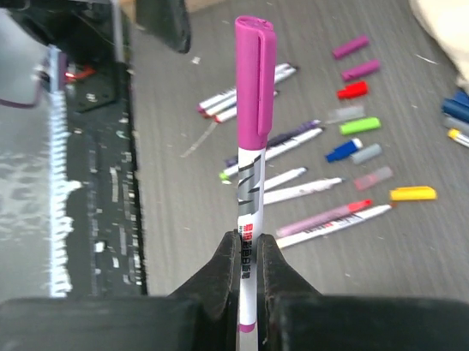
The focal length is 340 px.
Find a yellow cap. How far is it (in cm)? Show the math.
Position in the image: (420, 192)
Opposite edges: (390, 194), (435, 192)
Span in the image = √((435 - 390)² + (194 - 192)²) = 45 px
True span ≈ 4.3 cm
Depth = focal length × true span / span in the image = 340 × 4.3 / 45 = 32.5 cm
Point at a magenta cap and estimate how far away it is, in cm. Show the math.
Position in the image: (255, 34)
Opposite edges: (255, 18), (257, 150)
Span in the image = √((257 - 255)² + (150 - 18)²) = 132 px
True span ≈ 4.2 cm
Depth = focal length × true span / span in the image = 340 × 4.2 / 132 = 10.8 cm
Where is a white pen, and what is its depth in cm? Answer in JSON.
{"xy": [278, 196], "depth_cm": 37.8}
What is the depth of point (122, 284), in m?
0.405
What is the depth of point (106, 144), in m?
0.468
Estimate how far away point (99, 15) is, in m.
0.519
